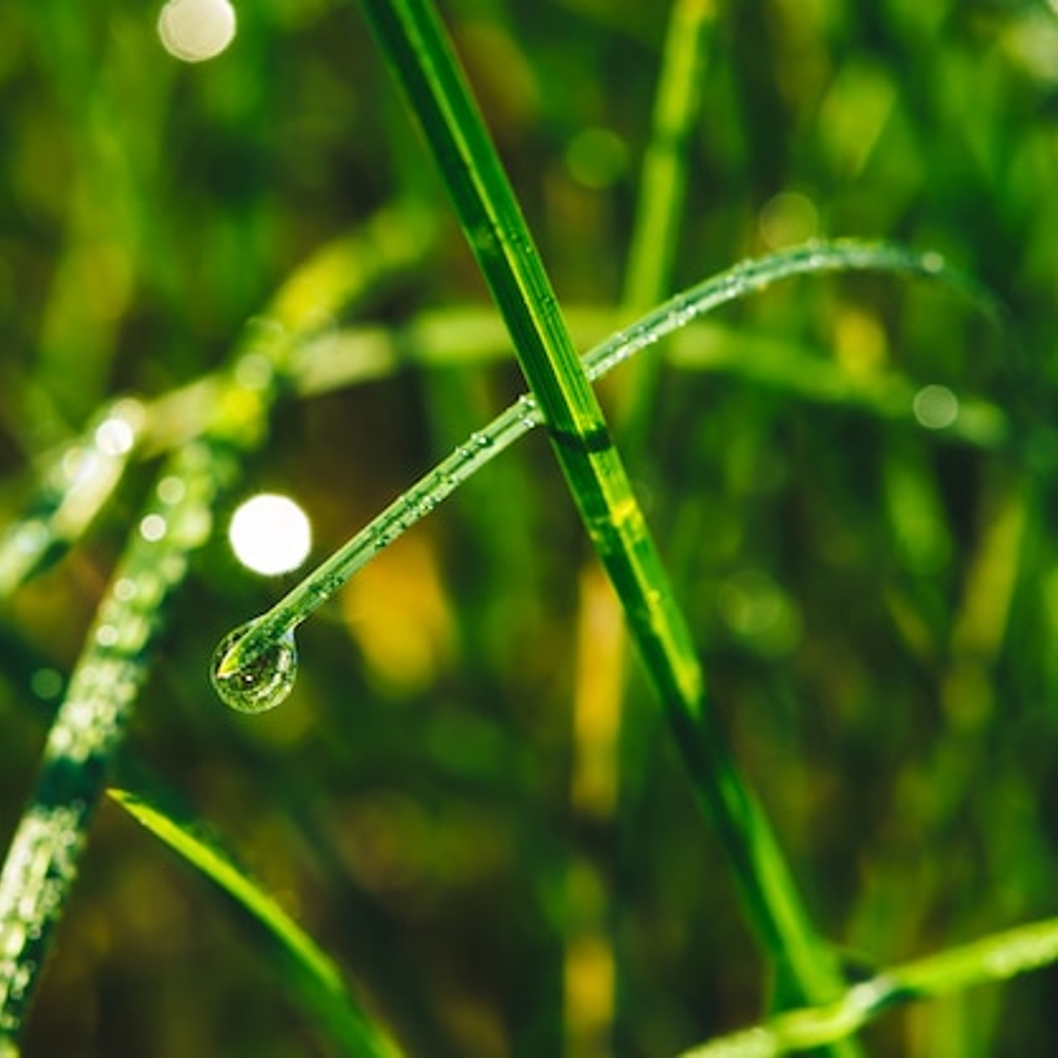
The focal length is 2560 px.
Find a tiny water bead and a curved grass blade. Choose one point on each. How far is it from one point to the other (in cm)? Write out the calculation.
Tiny water bead: at (254, 674), depth: about 9.7 cm
Curved grass blade: at (596, 365), depth: about 9.9 cm
Gap across the image: about 1.8 cm
Depth gap = 9.9 - 9.7 = 0.2 cm
Distance = sqrt(gap across the image^2 + depth gap^2) = sqrt(1.8^2 + 0.2^2) = 1.8 cm
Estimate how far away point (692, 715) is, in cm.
10.6
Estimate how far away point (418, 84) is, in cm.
9.2
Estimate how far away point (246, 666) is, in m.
0.096
